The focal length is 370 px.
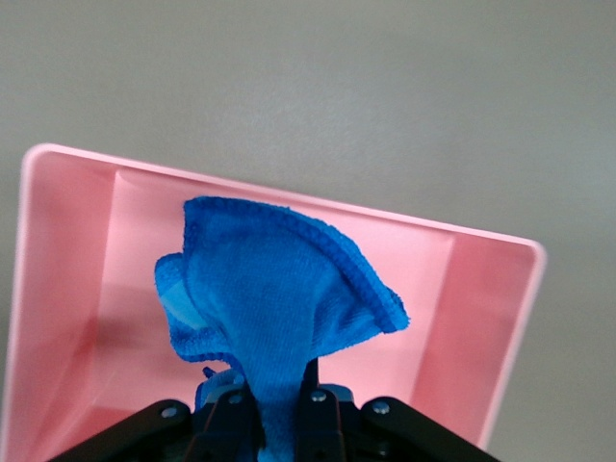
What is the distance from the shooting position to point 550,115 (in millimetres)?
325

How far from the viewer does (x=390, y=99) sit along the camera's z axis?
30.8 centimetres

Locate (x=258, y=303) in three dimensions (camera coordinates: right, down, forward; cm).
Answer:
(-1.9, 2.6, 13.8)

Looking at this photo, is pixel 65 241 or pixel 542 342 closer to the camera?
pixel 65 241

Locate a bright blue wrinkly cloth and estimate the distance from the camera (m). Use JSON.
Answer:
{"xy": [274, 297], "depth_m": 0.139}

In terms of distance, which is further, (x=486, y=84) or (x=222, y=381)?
(x=486, y=84)

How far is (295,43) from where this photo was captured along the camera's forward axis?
292 mm

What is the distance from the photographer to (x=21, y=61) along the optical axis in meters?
0.273

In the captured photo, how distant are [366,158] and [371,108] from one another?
0.041 m

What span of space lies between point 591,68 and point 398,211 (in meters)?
0.209

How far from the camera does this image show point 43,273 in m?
0.233

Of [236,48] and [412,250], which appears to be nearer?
[236,48]

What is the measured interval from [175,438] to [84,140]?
0.263m

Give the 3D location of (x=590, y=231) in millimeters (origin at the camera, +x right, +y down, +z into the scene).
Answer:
(266, -1, 350)

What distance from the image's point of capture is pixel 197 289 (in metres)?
0.150

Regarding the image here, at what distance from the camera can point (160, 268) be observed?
17.1cm

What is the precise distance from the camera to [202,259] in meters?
0.153

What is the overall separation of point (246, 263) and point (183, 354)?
0.062m

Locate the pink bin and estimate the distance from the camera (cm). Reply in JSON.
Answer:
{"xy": [424, 270], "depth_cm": 33.4}
